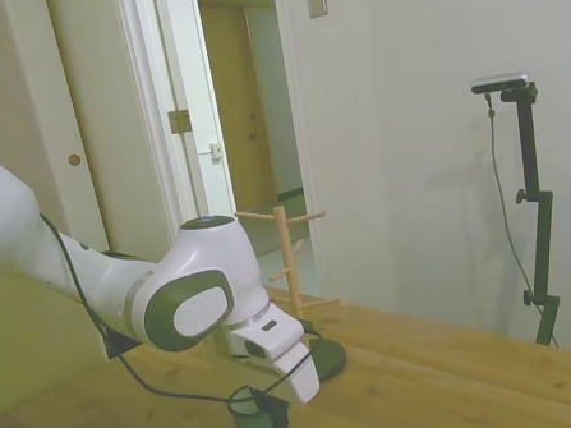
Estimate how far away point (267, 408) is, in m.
0.73
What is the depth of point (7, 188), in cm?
43.2
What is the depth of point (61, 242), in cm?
56.9
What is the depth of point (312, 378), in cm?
64.9
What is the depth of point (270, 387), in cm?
68.0
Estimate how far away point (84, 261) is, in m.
0.59
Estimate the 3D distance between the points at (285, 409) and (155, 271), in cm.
29.5
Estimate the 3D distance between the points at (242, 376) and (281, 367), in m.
0.12
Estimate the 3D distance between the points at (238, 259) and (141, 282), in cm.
11.4
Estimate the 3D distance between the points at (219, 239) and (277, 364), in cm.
17.3
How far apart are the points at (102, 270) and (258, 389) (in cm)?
27.1
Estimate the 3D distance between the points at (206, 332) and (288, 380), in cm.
12.5
